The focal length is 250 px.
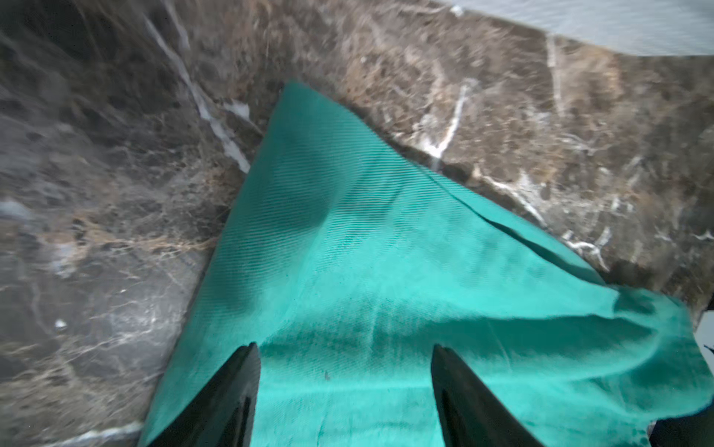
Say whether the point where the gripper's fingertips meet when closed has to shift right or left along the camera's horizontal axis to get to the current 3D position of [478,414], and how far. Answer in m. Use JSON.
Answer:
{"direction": "right", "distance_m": 0.034}

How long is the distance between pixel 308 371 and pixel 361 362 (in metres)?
0.031

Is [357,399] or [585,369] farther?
[585,369]

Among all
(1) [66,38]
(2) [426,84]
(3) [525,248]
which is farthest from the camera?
(3) [525,248]

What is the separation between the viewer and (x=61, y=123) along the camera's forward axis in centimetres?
10.3

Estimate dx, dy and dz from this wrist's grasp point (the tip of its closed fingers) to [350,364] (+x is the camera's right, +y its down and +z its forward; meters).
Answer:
(-0.001, 0.029, 0.051)

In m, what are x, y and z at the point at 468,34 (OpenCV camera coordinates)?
(0.075, -0.110, 0.160)

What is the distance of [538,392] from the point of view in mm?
216

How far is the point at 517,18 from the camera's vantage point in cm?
16.1

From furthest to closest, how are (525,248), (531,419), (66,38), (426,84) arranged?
(531,419)
(525,248)
(426,84)
(66,38)

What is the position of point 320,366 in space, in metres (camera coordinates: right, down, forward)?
(-0.018, 0.079, 0.143)

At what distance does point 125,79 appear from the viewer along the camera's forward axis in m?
0.107

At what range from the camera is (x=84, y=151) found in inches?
4.21

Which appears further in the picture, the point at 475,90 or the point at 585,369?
the point at 585,369

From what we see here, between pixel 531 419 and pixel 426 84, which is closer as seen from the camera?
pixel 426 84

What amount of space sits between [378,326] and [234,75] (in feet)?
0.493

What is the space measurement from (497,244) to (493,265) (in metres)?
0.014

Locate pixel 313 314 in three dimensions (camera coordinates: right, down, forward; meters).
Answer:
(-0.022, 0.052, 0.145)

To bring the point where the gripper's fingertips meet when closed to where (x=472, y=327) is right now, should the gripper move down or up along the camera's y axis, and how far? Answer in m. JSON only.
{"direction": "down", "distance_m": 0.025}

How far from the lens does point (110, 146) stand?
4.32 inches

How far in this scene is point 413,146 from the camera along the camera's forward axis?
0.531 ft

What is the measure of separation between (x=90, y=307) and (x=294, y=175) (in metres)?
0.114

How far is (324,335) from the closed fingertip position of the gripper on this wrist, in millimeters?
54

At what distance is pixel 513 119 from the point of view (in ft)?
0.617

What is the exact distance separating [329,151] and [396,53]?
0.071 metres

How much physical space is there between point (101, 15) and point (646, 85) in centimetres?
40.8

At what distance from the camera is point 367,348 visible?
0.150 metres
